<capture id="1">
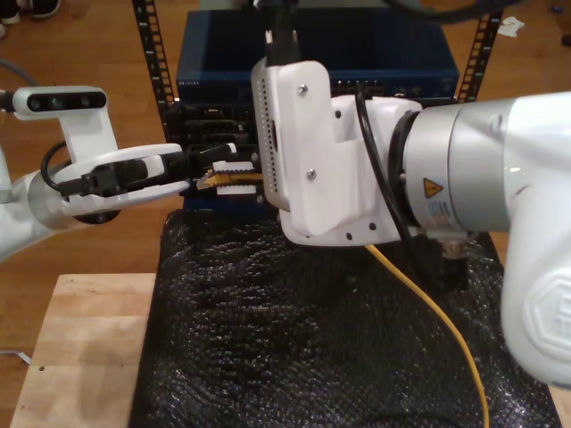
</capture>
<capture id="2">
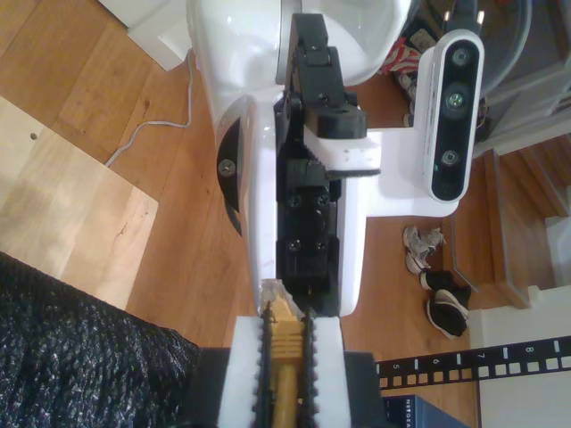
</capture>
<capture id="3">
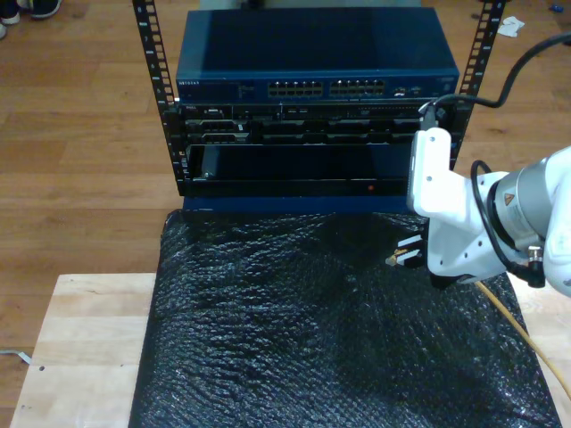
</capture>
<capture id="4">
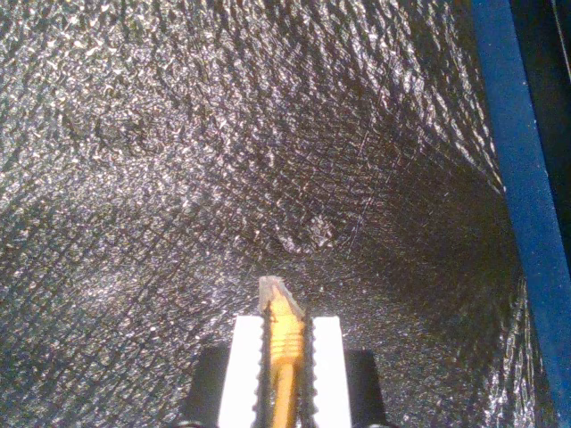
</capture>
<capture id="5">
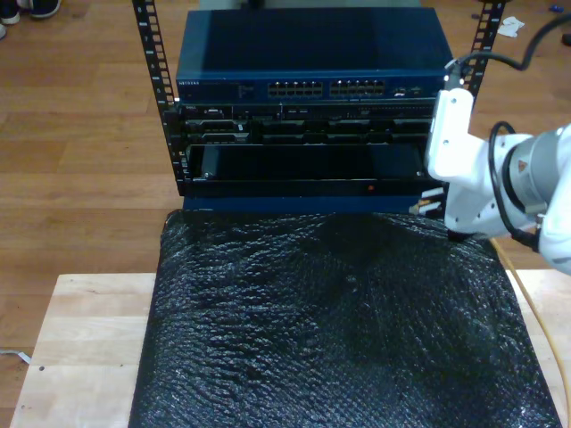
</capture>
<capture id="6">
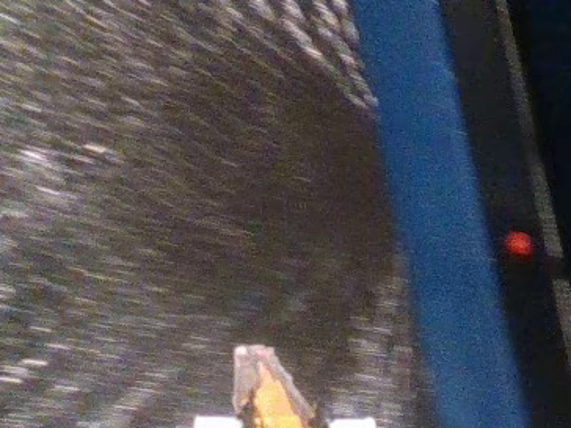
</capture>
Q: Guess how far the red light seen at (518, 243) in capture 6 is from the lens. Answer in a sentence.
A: The red light seen at (518, 243) in capture 6 sits 0.45 metres from the camera.
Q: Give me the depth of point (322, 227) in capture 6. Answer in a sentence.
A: Point (322, 227) in capture 6 has a depth from the camera of 0.38 metres.
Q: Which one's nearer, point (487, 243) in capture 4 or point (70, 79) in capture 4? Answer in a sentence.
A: In the comparison between point (487, 243) in capture 4 and point (70, 79) in capture 4, the closer to the camera is point (70, 79) in capture 4.
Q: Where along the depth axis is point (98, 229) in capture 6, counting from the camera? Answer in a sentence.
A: The camera sees point (98, 229) in capture 6 at a depth of 0.34 metres.
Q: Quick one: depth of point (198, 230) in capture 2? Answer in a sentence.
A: The distance between the camera and point (198, 230) in capture 2 comes out to 1.82 metres.
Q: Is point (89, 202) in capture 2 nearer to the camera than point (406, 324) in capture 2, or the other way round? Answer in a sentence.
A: Comparing point (406, 324) in capture 2 and point (89, 202) in capture 2, the smaller distance from the camera belongs to point (89, 202) in capture 2.
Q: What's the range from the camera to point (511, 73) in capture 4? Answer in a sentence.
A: Point (511, 73) in capture 4 sits 0.45 metres from the camera.
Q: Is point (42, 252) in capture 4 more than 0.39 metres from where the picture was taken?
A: no
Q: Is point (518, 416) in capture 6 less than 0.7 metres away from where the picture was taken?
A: yes
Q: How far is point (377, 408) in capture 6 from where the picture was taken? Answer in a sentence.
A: From the lens, point (377, 408) in capture 6 is about 0.37 metres away.
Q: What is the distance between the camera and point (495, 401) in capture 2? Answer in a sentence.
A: The z-distance from the camera to point (495, 401) in capture 2 is 2.86 metres.
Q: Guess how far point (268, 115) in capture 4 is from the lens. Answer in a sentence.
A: The depth at point (268, 115) in capture 4 is 0.34 metres.
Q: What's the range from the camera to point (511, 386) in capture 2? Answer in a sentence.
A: The image puts point (511, 386) in capture 2 at a depth of 2.83 metres.
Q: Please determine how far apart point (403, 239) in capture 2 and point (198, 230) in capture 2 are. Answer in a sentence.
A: The 3D distance between point (403, 239) in capture 2 and point (198, 230) in capture 2 comes to 1.35 metres.
